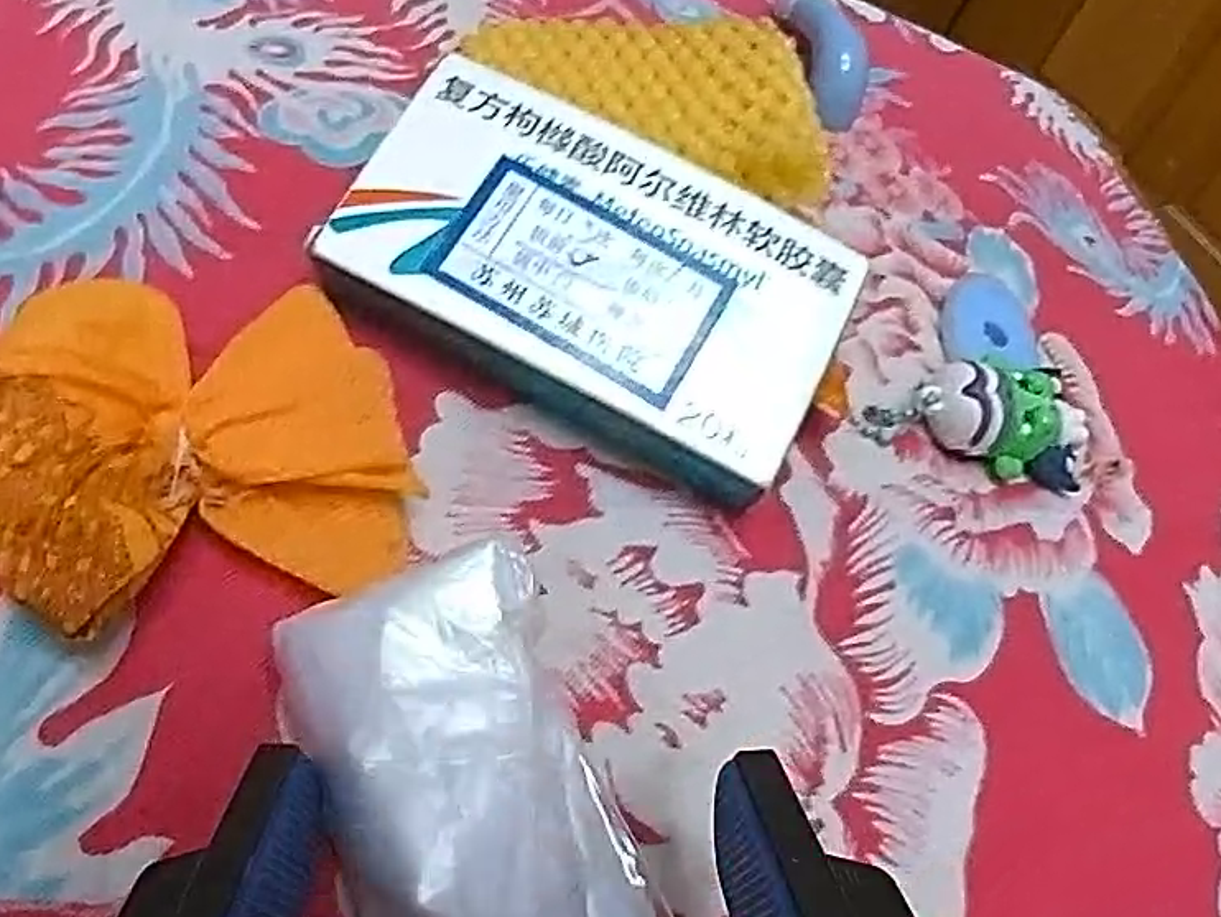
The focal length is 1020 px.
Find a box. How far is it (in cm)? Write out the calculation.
Location: (645, 300)
Opposite edges: (370, 160), (815, 388)
Span in the image = √((815 - 370)² + (388 - 160)²) = 500 px
Physical span ≈ 8.8 cm
Distance from the camera = focal length × physical span / span in the image = 1020 × 8.8 / 500 = 18.0 cm
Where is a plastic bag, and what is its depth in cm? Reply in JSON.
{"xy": [509, 909], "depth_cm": 11.2}
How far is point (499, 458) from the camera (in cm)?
17.6
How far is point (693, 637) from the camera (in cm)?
16.7
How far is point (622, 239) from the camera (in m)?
0.172
